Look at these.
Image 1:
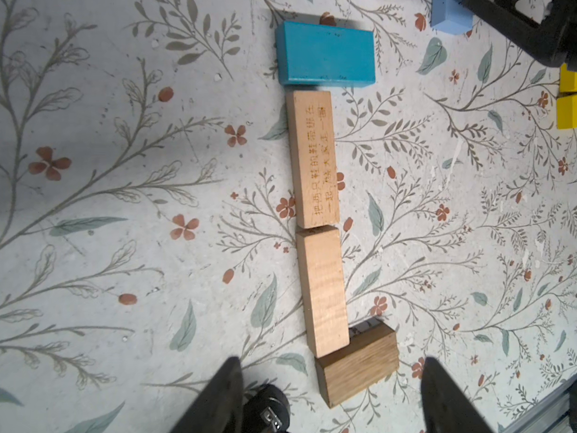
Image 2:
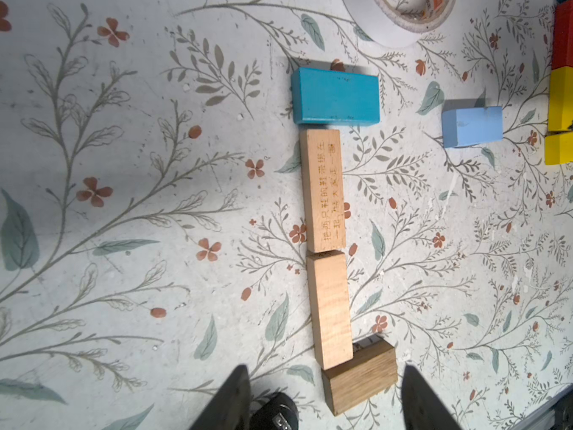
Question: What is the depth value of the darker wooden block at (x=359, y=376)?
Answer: Looks like 20.3 centimetres.

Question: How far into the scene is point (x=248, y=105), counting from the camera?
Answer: Looks like 17.8 centimetres.

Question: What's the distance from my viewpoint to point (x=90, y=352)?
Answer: Maybe 16.4 centimetres.

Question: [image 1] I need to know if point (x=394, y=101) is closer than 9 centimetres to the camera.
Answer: Nope

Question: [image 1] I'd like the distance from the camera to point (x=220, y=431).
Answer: About 8.3 centimetres.

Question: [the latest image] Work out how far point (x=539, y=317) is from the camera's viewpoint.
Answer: It's roughly 30.2 centimetres from the lens.

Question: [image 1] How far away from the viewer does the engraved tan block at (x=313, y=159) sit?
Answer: Roughly 18.3 centimetres.

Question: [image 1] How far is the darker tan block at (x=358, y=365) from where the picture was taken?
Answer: About 21.3 centimetres from the camera.

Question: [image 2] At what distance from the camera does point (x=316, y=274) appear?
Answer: Around 18.8 centimetres.

